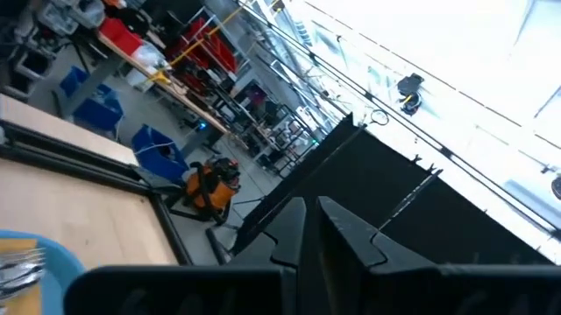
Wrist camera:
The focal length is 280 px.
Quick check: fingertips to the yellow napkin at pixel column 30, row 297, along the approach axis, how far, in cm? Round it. 12 cm
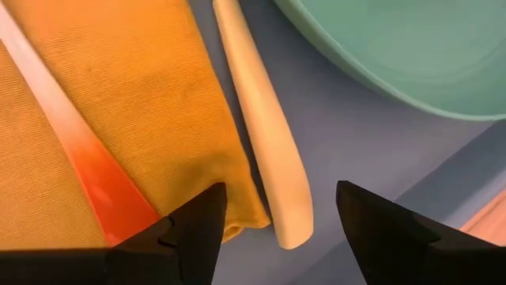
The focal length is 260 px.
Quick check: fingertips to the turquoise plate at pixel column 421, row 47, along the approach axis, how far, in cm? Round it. 5 cm
